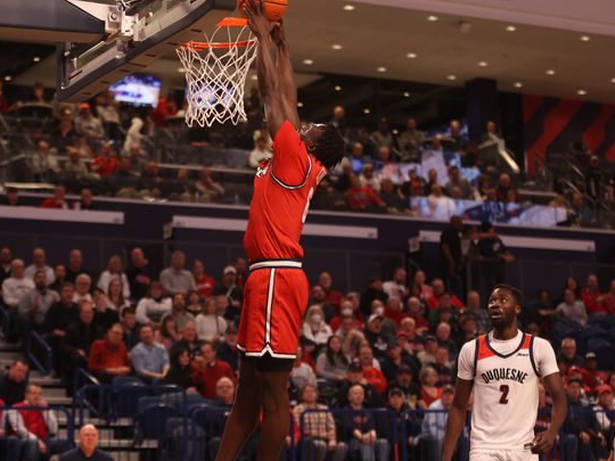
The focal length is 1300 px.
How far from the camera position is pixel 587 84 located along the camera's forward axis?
34166 millimetres

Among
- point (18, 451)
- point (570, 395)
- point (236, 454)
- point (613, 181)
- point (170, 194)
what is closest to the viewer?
point (236, 454)

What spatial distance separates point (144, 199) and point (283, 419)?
16812 mm

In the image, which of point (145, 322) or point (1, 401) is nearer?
point (1, 401)

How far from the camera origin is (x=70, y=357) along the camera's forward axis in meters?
18.0

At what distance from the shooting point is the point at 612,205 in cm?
2942

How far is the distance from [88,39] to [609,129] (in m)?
29.0

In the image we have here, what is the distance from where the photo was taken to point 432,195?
26.8 meters

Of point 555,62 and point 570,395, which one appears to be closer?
point 570,395

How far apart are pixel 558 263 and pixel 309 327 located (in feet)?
27.4

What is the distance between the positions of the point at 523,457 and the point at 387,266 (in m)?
15.8

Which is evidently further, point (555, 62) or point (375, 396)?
point (555, 62)

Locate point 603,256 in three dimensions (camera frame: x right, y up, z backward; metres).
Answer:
(6.50, -0.58, -28.88)

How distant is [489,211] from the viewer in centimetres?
2707

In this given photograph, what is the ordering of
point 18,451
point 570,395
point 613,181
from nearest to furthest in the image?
point 18,451
point 570,395
point 613,181

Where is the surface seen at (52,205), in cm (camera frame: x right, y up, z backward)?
(-445, 44, -2259)

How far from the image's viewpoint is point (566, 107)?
3610 cm

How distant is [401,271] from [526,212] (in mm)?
5347

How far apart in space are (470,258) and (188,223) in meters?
5.38

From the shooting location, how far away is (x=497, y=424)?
9.75 meters

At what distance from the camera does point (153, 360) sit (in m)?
17.5

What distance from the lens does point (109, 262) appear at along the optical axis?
68.1ft

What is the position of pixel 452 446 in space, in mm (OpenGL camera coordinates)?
(1085, -1618, -9759)
